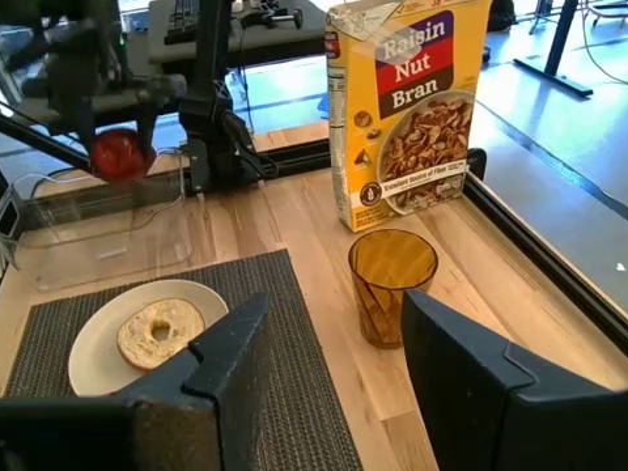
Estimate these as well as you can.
1. distance from camera to point (37, 192)? A rough figure will do. Don't use digits.
Seventy-one centimetres.
2. What's the z-distance of point (525, 266) from the camera? A rough figure will do. Don't use digits.
Fifty-seven centimetres.
3. how much behind point (68, 391) is point (627, 115)
A rough figure will do. Don't use digits.
Two hundred thirty-seven centimetres.
4. Which of these two is further from the camera: point (539, 255), point (94, 50)?
Point (539, 255).
5. How far from the camera would you say point (521, 364) is? A rough figure will do. Don't use digits.
Seven centimetres.
6. Estimate, in the real 3D scene, the distance from point (627, 115) to point (68, 391). A rough figure will do. Don't use digits.
Three hundred forty-five centimetres.
7. Point (37, 192) is how far from point (539, 255)? A rough figure will do. Don't use digits.
Eighty centimetres.
